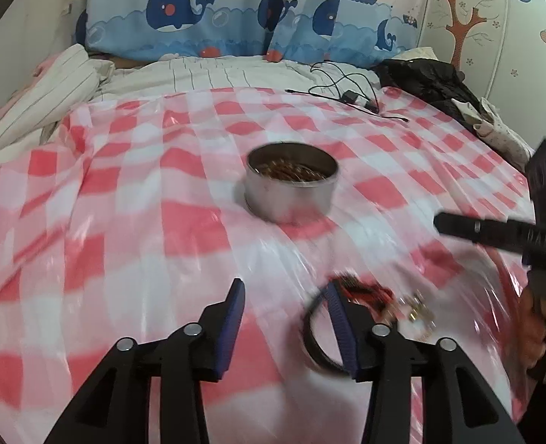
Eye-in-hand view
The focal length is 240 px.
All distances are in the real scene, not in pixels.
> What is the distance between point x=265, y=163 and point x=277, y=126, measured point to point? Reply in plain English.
My estimate is 14.9 cm.
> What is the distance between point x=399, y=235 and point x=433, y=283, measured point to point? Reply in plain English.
My estimate is 6.5 cm.
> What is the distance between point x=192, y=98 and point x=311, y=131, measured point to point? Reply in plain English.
My estimate is 27.2 cm.
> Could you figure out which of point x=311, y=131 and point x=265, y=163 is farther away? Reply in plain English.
That's point x=311, y=131.
